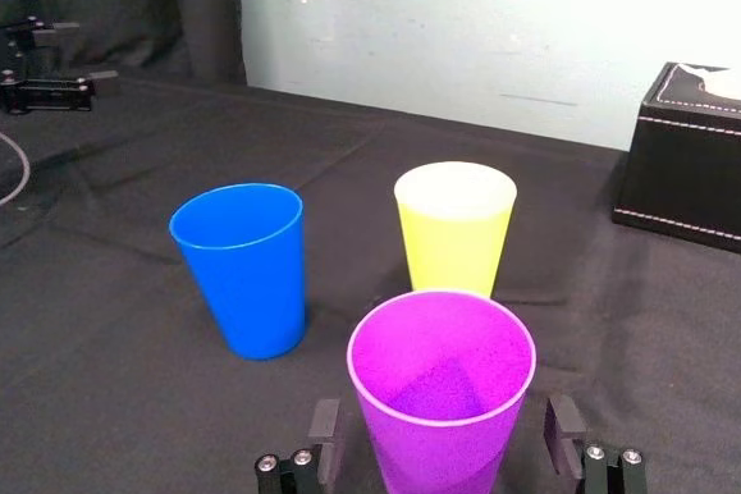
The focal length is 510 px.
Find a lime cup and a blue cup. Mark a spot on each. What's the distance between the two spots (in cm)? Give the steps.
Lime cup: at (454, 227), depth: about 24.3 cm
Blue cup: at (243, 268), depth: about 23.3 cm
Offset in the image plane: about 10.0 cm
Depth offset = 24.3 - 23.3 = 1.0 cm
Distance = sqrt(offset in the image plane^2 + depth offset^2) = sqrt(10.0^2 + 1.0^2) = 10.0 cm
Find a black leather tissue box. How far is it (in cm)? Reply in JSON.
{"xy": [727, 182], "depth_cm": 33.8}
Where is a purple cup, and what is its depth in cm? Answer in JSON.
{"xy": [442, 399], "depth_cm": 22.1}
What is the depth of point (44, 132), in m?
0.57
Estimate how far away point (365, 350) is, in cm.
18.5
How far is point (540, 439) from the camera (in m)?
0.24
